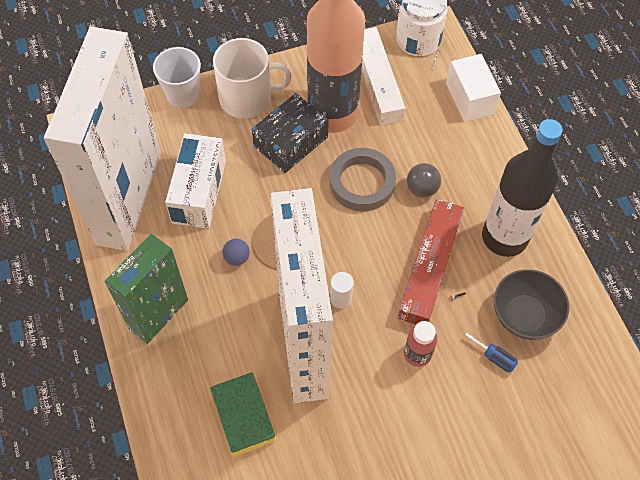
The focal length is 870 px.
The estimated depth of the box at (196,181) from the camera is 1.36 meters.
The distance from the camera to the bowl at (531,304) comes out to 1.34 meters.
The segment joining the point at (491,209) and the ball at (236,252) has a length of 0.40 meters.
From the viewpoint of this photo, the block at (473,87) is 1.46 meters away.
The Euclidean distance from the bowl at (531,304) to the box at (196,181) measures 0.55 meters.
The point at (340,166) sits 1.43 meters from the camera.
